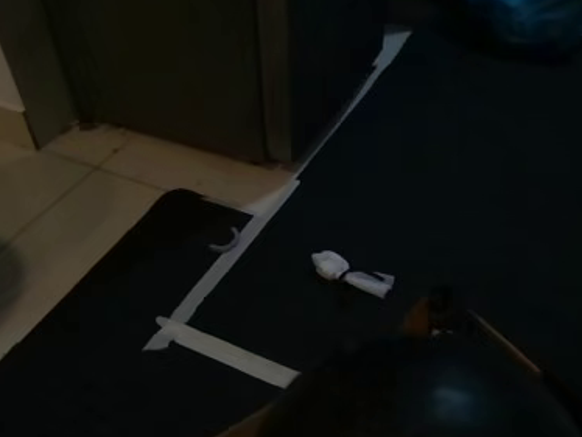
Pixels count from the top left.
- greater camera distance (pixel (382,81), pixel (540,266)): pixel (382,81)
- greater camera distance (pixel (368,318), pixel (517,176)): pixel (517,176)
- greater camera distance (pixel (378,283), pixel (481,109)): pixel (481,109)
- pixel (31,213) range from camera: 111.8 centimetres
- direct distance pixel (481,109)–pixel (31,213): 88.0 centimetres
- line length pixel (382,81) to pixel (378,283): 58.7 centimetres
